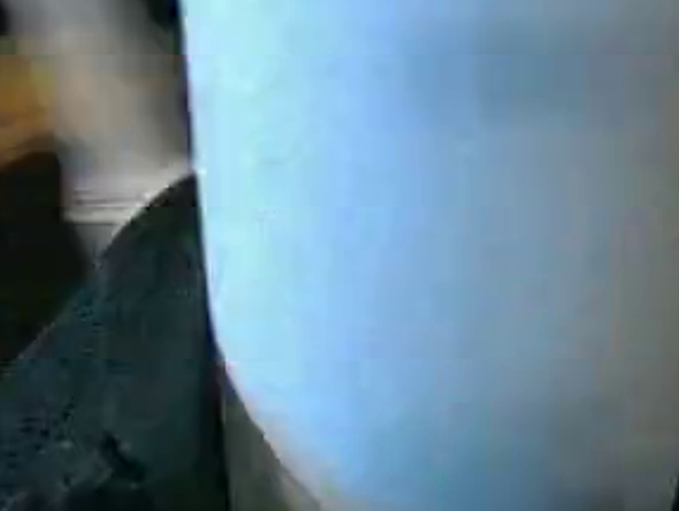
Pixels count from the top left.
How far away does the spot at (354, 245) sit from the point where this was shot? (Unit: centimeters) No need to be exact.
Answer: 6 cm
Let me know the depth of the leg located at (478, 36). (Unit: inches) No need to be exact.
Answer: 2 in
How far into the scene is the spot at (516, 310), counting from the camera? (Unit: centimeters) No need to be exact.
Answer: 6 cm
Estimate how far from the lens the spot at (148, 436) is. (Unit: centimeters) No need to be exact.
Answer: 7 cm
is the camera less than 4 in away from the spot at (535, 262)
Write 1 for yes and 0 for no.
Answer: 1
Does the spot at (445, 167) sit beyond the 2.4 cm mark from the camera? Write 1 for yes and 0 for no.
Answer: 1
